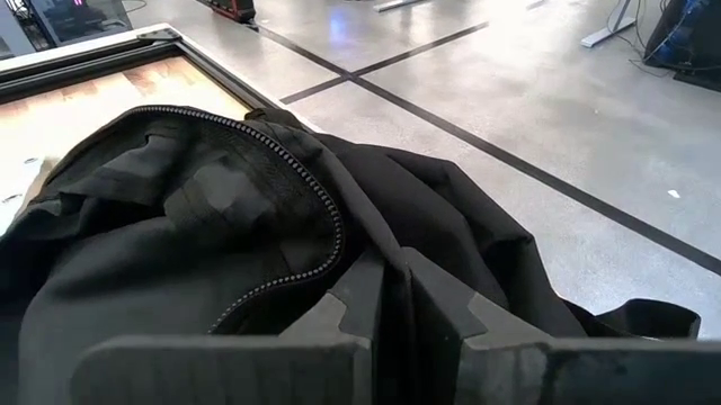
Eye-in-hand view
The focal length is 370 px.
From the lens, the point at [678, 190] is about 4.8 feet away.
distance from the point at [358, 28] to the point at [678, 190] is roughly 7.7 feet
The picture puts the point at [340, 365] at a depth of 0.1 feet.
The segment joining the point at [589, 108] and the point at [714, 168] has a length of 2.0 feet.
